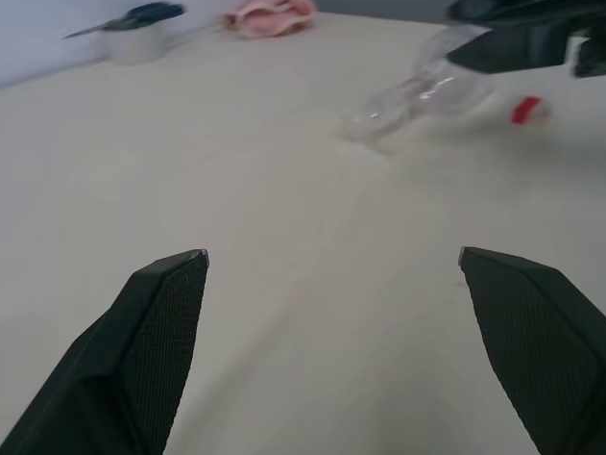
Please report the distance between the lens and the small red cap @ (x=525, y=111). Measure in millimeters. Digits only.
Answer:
336
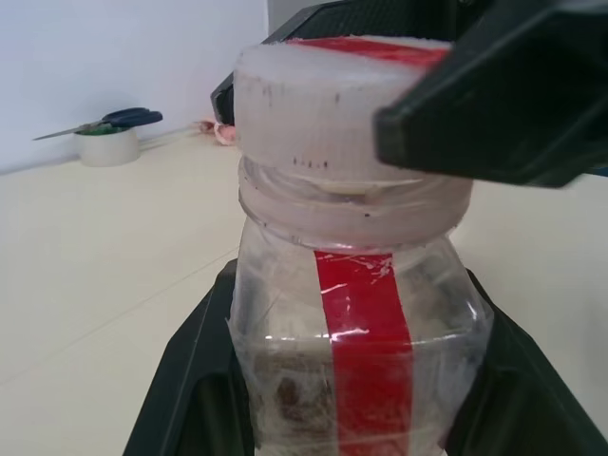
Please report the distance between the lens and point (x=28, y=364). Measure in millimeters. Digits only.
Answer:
227
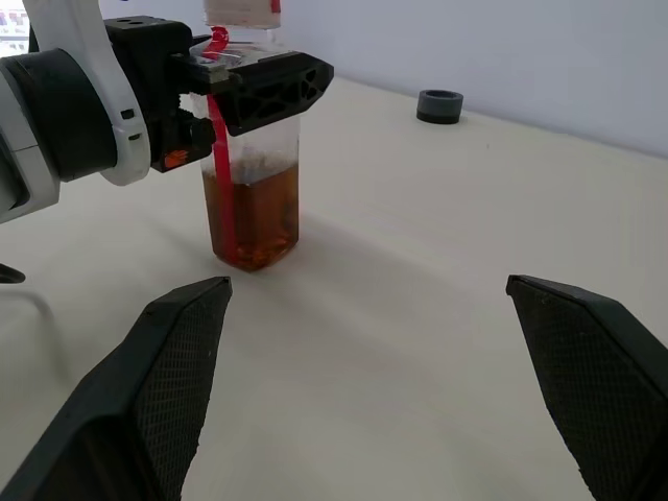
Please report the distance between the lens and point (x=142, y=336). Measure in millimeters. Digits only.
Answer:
68
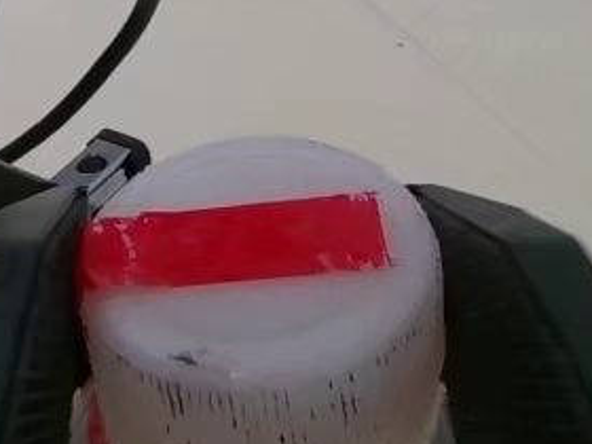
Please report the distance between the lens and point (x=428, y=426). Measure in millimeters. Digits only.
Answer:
95
